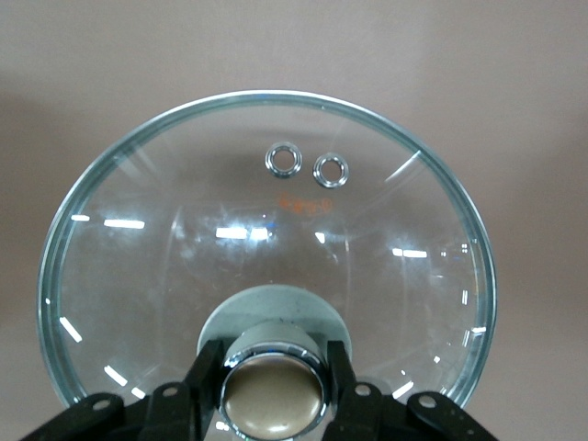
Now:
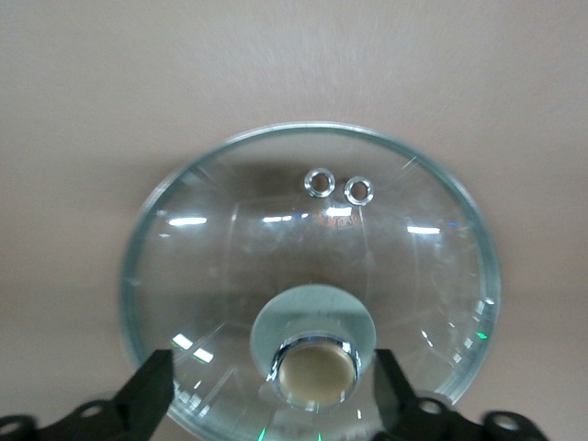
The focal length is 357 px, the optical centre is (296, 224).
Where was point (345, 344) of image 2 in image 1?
moved
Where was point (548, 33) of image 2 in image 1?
[446, 91]
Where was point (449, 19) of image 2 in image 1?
[385, 78]
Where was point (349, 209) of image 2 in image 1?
[319, 192]
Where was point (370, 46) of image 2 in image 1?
[336, 91]
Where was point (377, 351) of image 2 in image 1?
on the gripper
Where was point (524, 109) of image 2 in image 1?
[431, 135]
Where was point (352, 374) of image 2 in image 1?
moved
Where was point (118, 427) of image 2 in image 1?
on the gripper
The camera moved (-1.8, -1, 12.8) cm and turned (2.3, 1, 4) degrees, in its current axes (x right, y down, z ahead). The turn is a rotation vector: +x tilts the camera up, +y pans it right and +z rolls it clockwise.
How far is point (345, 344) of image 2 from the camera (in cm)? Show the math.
In image 1: it moved, so can't triangulate
Depth by eye ≈ 18.2 cm
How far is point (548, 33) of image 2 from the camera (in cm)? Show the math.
In image 1: (446, 91)
Lens distortion: small
Without the rotation = (446, 91) rotated by (-2.3, -1, -4) degrees = (428, 98)
Parallax in x = 428 - 548 = -120 px
Pixels from centre = 428 - 296 = 132 px
Depth = (focal length · move right - pixels from centre · move ahead) / parallax = (357 · (-1.8) - 132 · 12.8) / (-120) = (-642.6 - 1689.6) / (-120) = -2332.2 / (-120) = 19.4 cm
